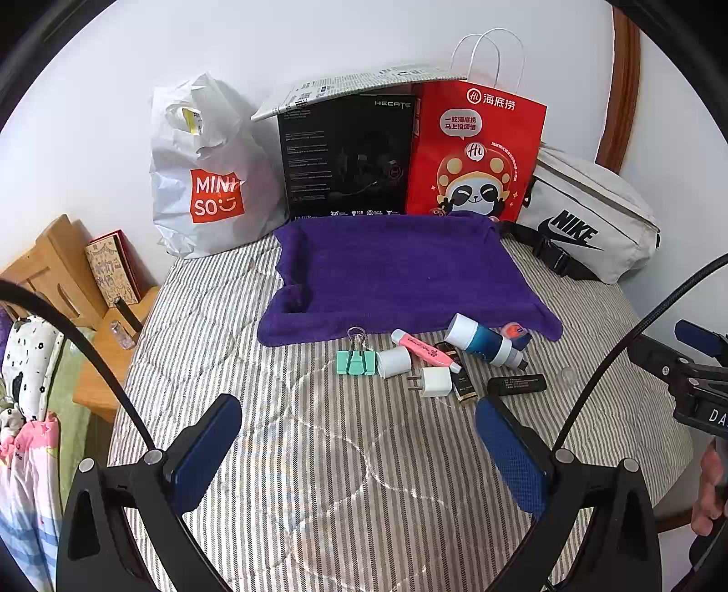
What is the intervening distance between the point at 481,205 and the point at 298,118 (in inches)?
13.68

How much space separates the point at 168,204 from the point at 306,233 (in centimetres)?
24.4

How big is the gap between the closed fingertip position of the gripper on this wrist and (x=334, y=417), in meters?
0.156

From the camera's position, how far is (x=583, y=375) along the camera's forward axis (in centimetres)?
28.6

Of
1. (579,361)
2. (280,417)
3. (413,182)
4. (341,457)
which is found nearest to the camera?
(341,457)

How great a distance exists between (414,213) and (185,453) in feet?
1.603

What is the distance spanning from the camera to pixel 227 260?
0.429 m

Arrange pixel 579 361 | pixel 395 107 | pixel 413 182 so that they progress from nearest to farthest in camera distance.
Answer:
pixel 579 361 → pixel 395 107 → pixel 413 182

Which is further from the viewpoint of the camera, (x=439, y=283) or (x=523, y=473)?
(x=439, y=283)

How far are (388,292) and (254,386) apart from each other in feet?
0.683

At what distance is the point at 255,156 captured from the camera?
339 millimetres

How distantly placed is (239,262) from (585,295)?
2.026 ft

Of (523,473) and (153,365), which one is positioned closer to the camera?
(523,473)

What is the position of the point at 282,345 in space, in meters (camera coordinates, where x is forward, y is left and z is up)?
(0.324, 0.091, -0.035)

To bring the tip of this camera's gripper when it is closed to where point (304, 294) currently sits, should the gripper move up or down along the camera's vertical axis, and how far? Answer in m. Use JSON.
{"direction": "up", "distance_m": 0.062}

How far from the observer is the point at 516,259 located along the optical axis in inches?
17.19

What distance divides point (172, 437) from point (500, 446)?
1.042ft

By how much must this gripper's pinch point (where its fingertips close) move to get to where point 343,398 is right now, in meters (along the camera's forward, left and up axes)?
(0.153, 0.016, -0.051)

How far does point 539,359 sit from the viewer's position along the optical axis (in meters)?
0.307

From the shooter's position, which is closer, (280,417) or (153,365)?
(280,417)

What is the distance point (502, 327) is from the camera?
33.8cm

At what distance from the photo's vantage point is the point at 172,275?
16.11 inches

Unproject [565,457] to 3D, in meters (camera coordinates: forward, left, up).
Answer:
(0.061, -0.064, -0.044)

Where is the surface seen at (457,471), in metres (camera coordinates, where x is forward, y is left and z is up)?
(0.227, -0.094, -0.149)

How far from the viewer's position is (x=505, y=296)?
37.0 cm

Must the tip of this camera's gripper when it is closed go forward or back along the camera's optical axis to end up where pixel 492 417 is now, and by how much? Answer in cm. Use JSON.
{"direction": "back", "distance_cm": 3.9}

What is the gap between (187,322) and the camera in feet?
1.138
